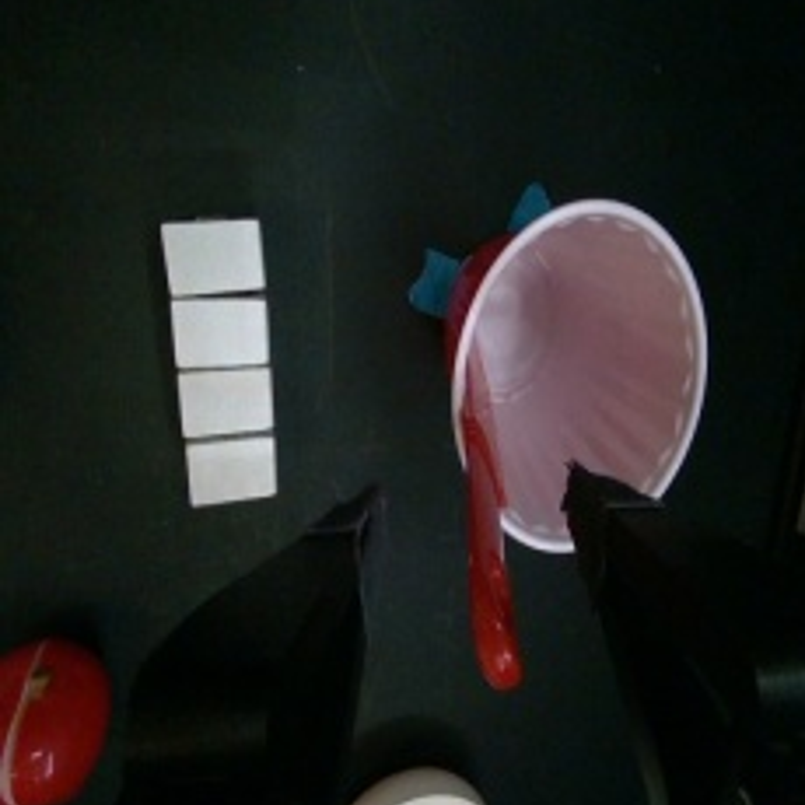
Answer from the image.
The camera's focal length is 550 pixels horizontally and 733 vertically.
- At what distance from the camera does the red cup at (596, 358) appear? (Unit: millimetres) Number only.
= 282
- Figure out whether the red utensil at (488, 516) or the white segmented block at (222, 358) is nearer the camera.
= red utensil
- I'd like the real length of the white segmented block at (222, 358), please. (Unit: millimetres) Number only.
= 36
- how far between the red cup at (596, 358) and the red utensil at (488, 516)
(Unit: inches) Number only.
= 6.1
